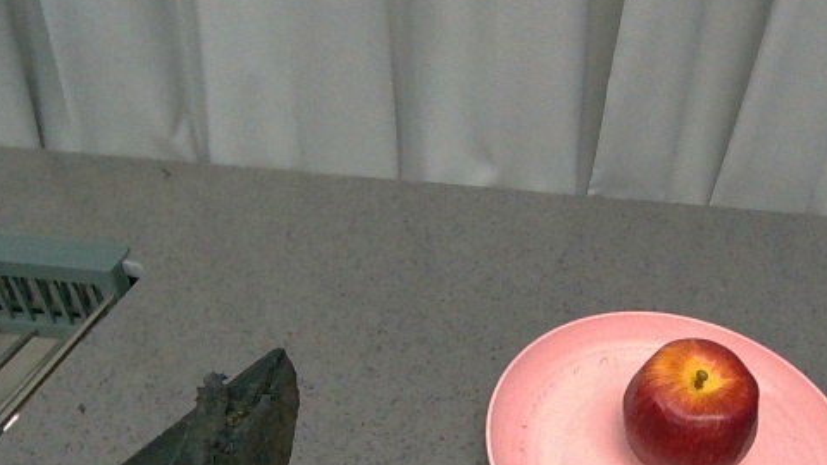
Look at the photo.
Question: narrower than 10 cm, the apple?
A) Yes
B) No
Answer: A

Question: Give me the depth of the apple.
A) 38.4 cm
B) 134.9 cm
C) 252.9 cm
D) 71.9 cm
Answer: A

